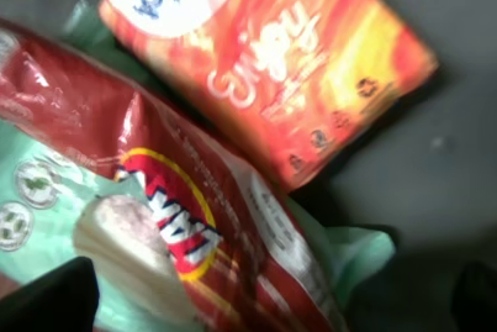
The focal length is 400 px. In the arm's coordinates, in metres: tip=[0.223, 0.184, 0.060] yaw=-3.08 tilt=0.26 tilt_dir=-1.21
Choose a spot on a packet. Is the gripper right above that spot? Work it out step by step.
Packet: pixel (238, 5)
Where the gripper would land: (268, 282)
Error right in the picture ≈ -0.009 m
Error up in the picture ≈ 0.065 m
Picture right, in the arm's axes = (cos(yaw), sin(yaw)) = (cos(-3.08), sin(-3.08)) = (-0.998, -0.062)
Picture up, in the arm's axes = (-sin(yaw), cos(yaw)) = (0.062, -0.998)
Move = error right * picture right + error up * picture up = -0.009 * (-0.998, -0.062) + 0.065 * (0.062, -0.998) = (0.013, -0.064) m
New position = tip + move = (0.223, 0.184) + (0.013, -0.064) = (0.236, 0.120) m
Length of the move = sqrt(0.013^2 + (-0.064)^2) = 0.065 m
Lined up (within 0.02 m)? 0.065 >= 0.02, so no
